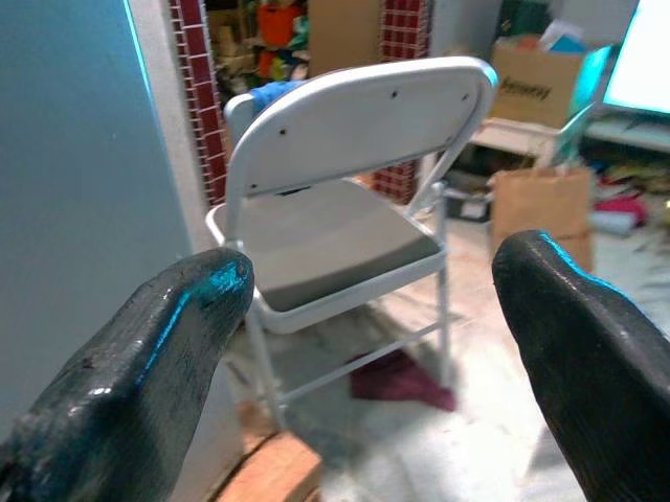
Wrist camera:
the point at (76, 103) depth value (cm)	33
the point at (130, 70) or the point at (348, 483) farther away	point at (348, 483)
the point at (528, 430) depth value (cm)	100
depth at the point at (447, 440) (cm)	97
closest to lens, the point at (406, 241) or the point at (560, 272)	point at (560, 272)
